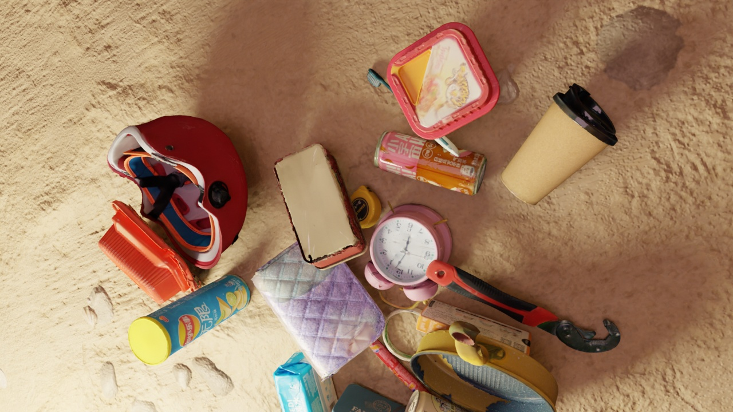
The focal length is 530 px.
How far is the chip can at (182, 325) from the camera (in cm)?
82.5
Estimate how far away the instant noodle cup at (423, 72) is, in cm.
66.7
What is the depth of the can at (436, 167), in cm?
72.7
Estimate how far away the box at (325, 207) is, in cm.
75.3
